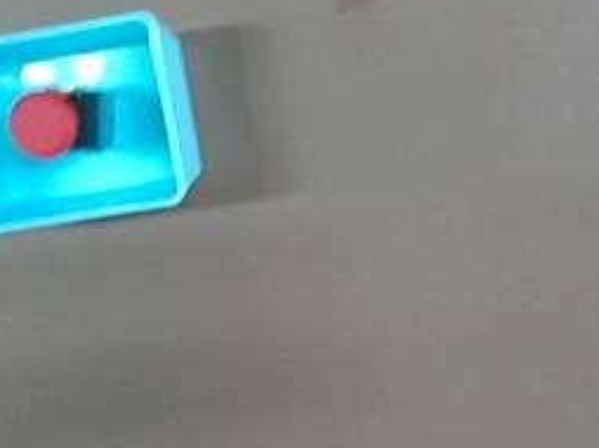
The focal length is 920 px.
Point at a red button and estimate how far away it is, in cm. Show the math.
Position in the image: (43, 119)
Endpoints: (10, 124), (79, 124)
Apparent size = 79 − 10 = 69 px
Actual size ≈ 3.7 cm
Distance = focal length × actual size / apparent size = 920 × 3.7 / 69 = 49.3 cm
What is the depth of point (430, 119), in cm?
57.2
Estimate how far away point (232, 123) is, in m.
0.578
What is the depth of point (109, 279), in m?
0.593
